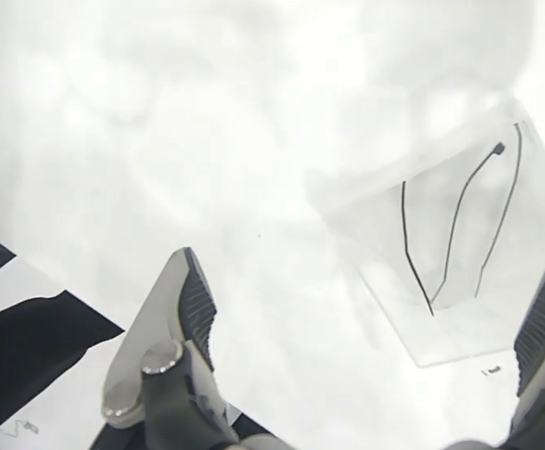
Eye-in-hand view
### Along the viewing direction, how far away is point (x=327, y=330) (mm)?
approx. 240 millimeters

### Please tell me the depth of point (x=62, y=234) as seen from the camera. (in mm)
approx. 347 millimeters

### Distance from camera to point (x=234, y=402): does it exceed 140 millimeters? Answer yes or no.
yes

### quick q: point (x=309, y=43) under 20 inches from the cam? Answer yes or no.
yes

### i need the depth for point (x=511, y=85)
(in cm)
approx. 12.8 centimeters

